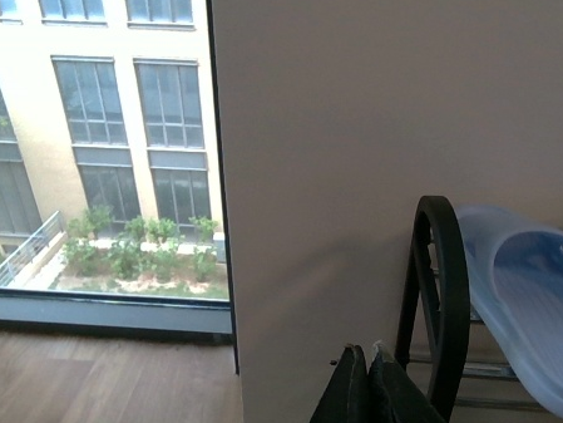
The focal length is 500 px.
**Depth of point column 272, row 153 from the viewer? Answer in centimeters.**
roughly 48.7 cm

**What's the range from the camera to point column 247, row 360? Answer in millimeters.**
roughly 617 mm

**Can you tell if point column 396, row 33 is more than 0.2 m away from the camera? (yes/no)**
yes

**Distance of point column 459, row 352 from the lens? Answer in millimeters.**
roughly 309 mm

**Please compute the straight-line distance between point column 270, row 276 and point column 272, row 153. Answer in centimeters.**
roughly 14.2 cm

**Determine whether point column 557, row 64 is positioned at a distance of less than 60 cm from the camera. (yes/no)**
yes

